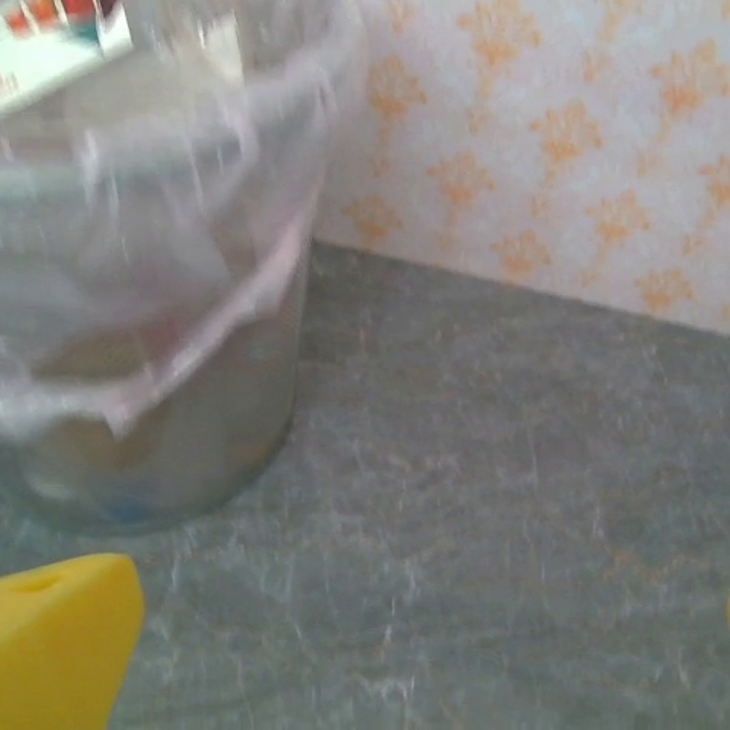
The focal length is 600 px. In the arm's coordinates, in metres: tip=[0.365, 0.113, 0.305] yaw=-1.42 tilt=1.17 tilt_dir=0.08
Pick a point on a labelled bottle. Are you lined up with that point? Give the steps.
Labelled bottle: at (28, 63)
Going straight down, the gripper lands: below the image
Offset right in the image ≈ -0.158 m
Offset up in the image ≈ 0.205 m
Image right, in the arm's axes = (cos(yaw), sin(yaw)) = (cos(-1.42), sin(-1.42)) = (0.150, -0.989)
Image up, in the arm's axes = (-sin(yaw), cos(yaw)) = (0.989, 0.150)
Move = offset right · image right + offset up · image up = -0.158 · (0.150, -0.989) + 0.205 · (0.989, 0.150) = (0.179, 0.187) m
Goal = tip + move = (0.365, 0.113) + (0.179, 0.187) = (0.544, 0.300) m
Length of the move = √(0.179² + 0.187²) = 0.259 m
Lined up (within 0.02 m)? 0.259 ≥ 0.02, so no
